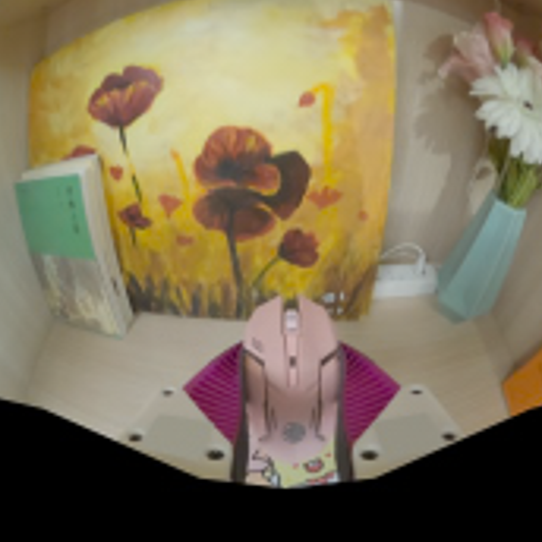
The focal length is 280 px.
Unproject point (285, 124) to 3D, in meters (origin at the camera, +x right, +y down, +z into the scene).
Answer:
(0.012, -0.138, 0.234)

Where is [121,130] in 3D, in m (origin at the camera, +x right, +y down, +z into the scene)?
(-0.171, -0.149, 0.244)

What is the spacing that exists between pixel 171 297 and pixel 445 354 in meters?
0.38

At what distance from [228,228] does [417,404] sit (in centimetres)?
25.6

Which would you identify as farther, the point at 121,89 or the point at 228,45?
the point at 121,89

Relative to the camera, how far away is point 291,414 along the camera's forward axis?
0.425 ft

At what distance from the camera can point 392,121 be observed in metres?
0.22

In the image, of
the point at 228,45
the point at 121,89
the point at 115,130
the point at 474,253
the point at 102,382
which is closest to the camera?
the point at 228,45

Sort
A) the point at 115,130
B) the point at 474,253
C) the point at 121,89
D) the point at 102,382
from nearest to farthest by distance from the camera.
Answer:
the point at 121,89
the point at 115,130
the point at 474,253
the point at 102,382

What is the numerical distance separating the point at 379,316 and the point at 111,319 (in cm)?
37.7

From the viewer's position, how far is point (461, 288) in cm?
29.8

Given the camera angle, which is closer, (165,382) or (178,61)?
(178,61)

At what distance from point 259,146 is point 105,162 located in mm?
188

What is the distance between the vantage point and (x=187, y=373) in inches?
12.55

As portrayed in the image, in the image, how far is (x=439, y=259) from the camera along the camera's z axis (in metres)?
0.42

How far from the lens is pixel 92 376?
11.83 inches

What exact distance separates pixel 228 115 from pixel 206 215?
111mm

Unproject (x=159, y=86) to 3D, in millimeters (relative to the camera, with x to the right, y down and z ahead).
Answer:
(-119, -183, 218)

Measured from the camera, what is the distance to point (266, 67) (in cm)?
20.5

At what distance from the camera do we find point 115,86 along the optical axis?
215mm

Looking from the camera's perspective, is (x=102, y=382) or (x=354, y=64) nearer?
(x=354, y=64)

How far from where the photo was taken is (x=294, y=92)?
217 millimetres

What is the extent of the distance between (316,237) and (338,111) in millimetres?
135
